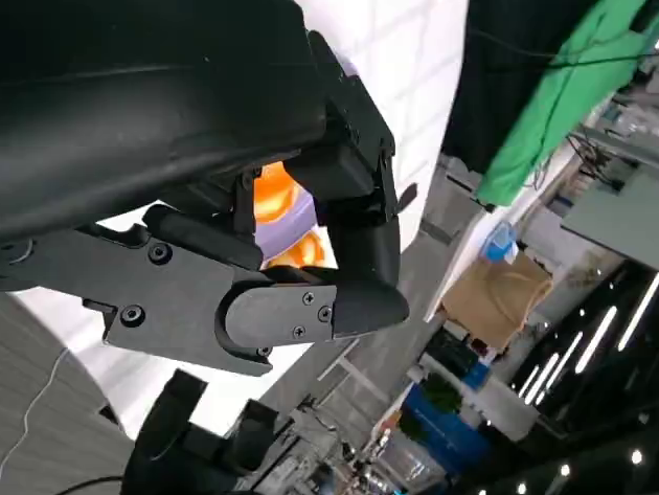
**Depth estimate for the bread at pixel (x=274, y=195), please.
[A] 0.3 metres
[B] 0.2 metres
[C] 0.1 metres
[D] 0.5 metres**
[A] 0.3 metres

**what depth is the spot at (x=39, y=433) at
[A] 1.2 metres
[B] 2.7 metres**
[A] 1.2 metres

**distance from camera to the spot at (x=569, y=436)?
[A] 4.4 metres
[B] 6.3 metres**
[A] 4.4 metres

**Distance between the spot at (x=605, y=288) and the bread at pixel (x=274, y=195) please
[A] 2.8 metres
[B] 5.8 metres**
[B] 5.8 metres

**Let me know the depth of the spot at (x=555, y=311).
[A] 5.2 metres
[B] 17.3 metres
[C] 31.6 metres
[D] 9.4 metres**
[A] 5.2 metres

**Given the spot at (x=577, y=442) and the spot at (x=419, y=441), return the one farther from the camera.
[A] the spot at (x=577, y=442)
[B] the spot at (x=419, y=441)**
[B] the spot at (x=419, y=441)

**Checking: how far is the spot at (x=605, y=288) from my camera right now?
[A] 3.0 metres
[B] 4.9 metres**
[B] 4.9 metres

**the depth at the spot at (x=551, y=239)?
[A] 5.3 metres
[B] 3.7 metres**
[A] 5.3 metres

